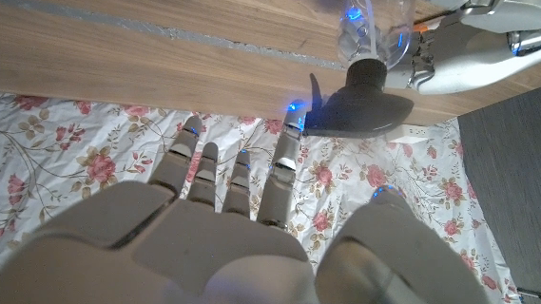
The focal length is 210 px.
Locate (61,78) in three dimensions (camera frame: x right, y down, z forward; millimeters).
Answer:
(-398, -129, 397)

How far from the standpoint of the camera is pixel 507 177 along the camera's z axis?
146.8cm

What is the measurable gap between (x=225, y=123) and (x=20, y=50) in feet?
1.27

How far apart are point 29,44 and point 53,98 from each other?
7.53 inches

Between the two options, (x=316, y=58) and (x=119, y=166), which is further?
(x=119, y=166)

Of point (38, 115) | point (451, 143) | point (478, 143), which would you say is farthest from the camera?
point (478, 143)

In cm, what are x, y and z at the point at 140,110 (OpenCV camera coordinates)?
(-32.5, -9.4, 52.3)

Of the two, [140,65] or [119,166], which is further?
[119,166]

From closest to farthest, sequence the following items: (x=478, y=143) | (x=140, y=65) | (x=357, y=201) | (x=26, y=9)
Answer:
(x=26, y=9) < (x=140, y=65) < (x=357, y=201) < (x=478, y=143)

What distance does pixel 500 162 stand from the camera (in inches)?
58.92

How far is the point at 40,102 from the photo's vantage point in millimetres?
456

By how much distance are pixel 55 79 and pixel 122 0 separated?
26.1cm

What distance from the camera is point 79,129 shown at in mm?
470

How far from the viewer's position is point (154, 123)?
0.53 metres

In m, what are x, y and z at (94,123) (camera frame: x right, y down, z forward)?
(-0.409, -0.062, 0.483)

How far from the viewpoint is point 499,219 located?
1483 mm

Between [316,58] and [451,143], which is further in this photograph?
[451,143]

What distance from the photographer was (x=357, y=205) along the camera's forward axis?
0.66m

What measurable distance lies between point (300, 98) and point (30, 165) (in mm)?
609

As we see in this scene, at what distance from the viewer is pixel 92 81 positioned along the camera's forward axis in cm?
41.4

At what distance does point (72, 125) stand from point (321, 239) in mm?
668

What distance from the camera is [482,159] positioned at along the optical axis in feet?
5.15

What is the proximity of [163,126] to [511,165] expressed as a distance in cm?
207.8
